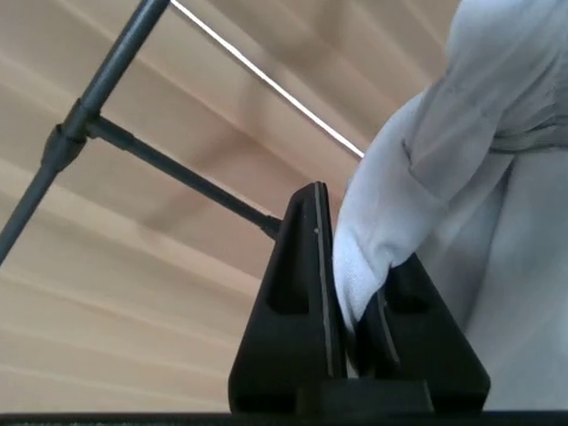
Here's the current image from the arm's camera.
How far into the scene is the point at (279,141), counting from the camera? 797 millimetres
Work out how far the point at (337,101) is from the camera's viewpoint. 756 millimetres
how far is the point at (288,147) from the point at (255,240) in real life 246 millimetres
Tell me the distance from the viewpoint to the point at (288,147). 810 millimetres
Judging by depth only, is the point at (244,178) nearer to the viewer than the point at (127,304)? yep
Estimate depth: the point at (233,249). 918 millimetres
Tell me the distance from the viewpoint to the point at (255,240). 923 millimetres
